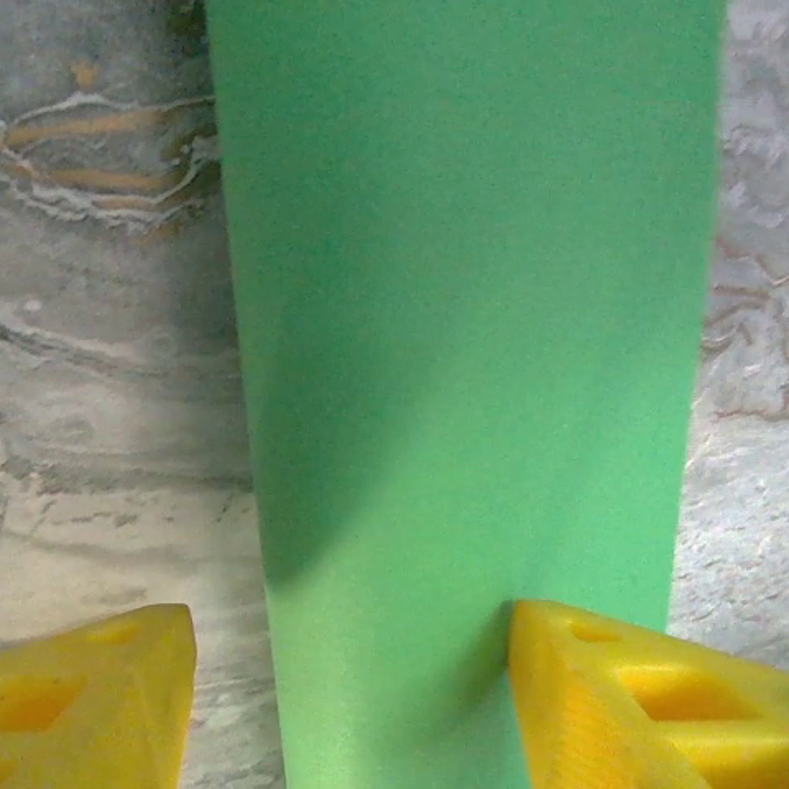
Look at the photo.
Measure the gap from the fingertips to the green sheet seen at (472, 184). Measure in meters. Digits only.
0.069

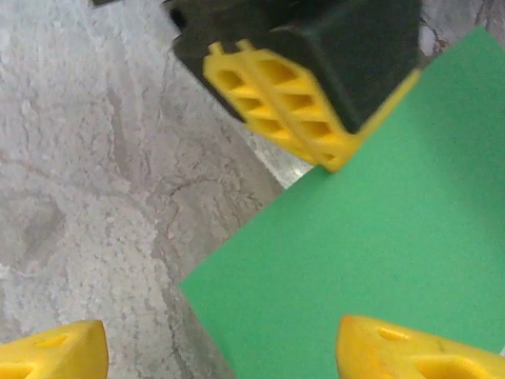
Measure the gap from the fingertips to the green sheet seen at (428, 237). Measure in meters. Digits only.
0.099

